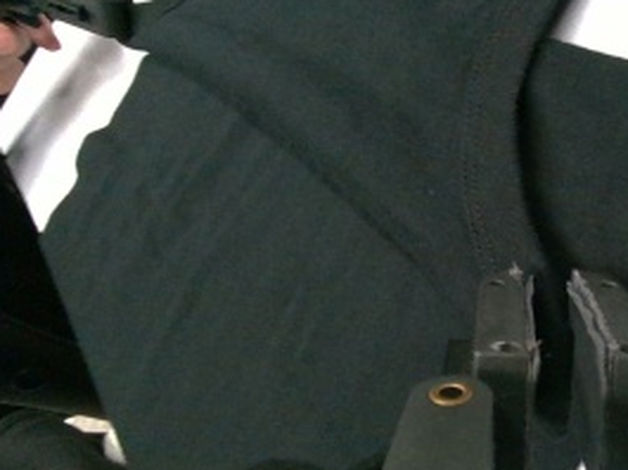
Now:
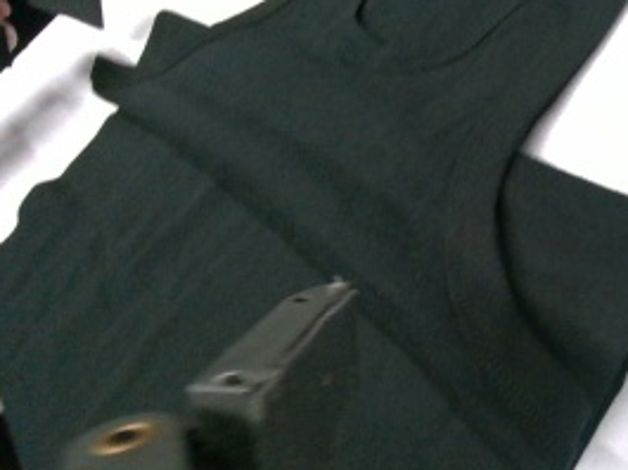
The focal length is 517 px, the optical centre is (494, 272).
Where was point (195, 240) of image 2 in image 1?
[223, 175]
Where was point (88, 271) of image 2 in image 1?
[137, 216]
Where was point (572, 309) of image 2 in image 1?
[606, 215]
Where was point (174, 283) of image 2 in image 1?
[208, 221]
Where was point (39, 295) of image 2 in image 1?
[101, 242]
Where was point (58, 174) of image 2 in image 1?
[105, 123]
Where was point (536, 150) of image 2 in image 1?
[564, 30]
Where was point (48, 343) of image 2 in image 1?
[112, 286]
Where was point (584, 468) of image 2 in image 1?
hidden
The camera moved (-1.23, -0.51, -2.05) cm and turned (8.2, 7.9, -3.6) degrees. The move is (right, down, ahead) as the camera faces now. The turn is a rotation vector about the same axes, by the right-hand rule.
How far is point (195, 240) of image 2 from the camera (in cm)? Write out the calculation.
Match in image 1: (223, 175)
Lens distortion: small
Without the rotation = (223, 175) rotated by (-8.2, -7.9, 3.6) degrees = (136, 225)
Parallax in x = 136 - 195 = -59 px
Pixels from centre = 136 - 494 = -358 px
Depth = (focal length * move right - pixels from centre * move ahead) / parallax = (517 * (-1.23) - (-358) * (-2.05)) / (-59) = (-635.91 - 733.9) / (-59) = -1369.81 / (-59) = 23.2 cm
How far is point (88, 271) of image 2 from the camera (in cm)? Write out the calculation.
Match in image 1: (137, 216)
Lens distortion: small
Without the rotation = (137, 216) rotated by (-8.2, -7.9, 3.6) degrees = (26, 261)
Parallax in x = 26 - 88 = -62 px
Pixels from centre = 26 - 494 = -468 px
Depth = (focal length * move right - pixels from centre * move ahead) / parallax = (517 * (-1.23) - (-468) * (-2.05)) / (-62) = (-635.91 - 959.4) / (-62) = -1595.31 / (-62) = 25.7 cm
